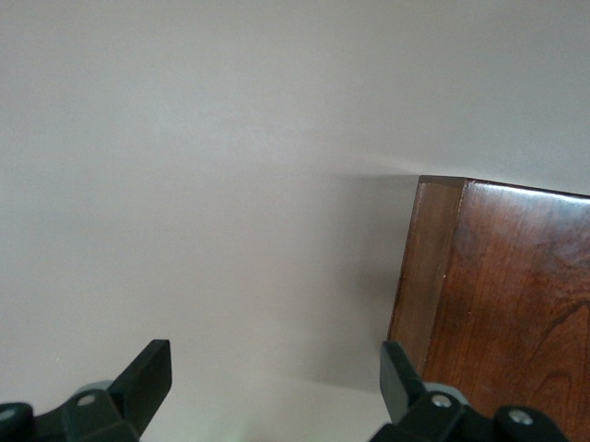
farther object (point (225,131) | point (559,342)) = point (225,131)
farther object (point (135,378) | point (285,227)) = point (285,227)
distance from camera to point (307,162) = 611 mm
